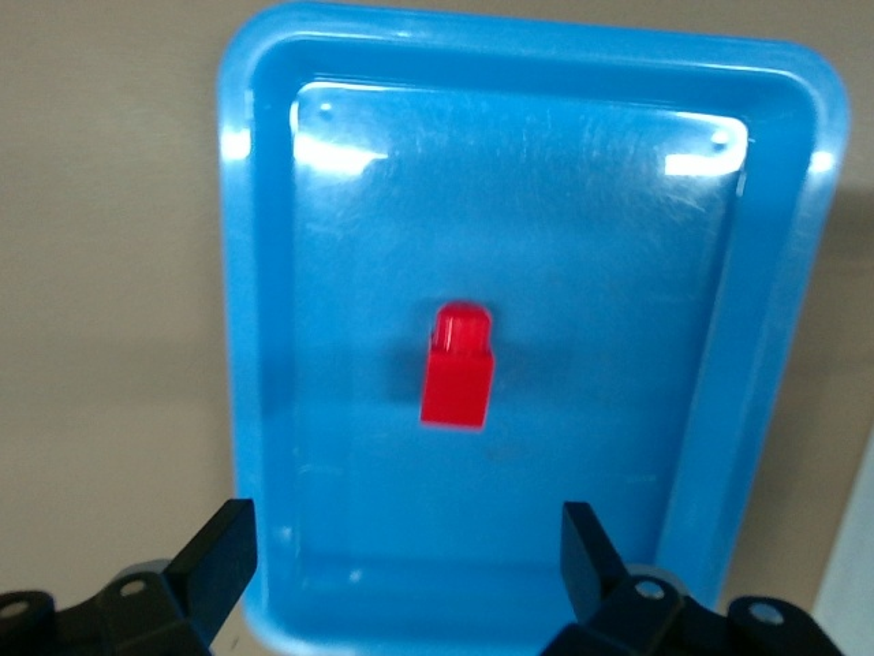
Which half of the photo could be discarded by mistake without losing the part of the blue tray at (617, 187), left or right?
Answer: left
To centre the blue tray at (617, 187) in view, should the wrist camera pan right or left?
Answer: right
